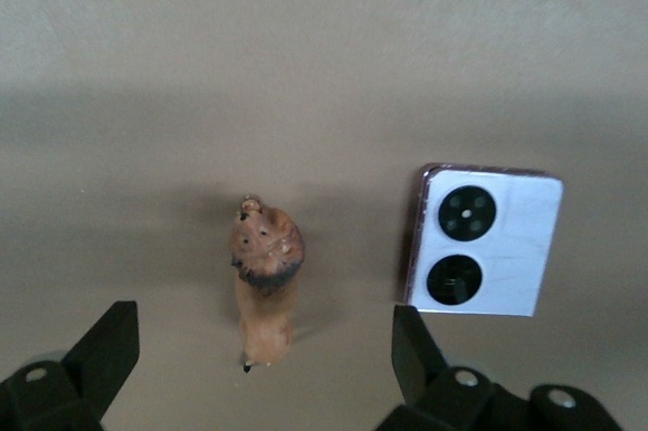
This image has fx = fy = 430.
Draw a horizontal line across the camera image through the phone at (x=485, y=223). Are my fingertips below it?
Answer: yes
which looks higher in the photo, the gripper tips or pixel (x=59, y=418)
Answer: the gripper tips
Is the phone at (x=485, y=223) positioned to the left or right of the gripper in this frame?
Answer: right
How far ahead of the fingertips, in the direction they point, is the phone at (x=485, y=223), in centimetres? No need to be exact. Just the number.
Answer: 7
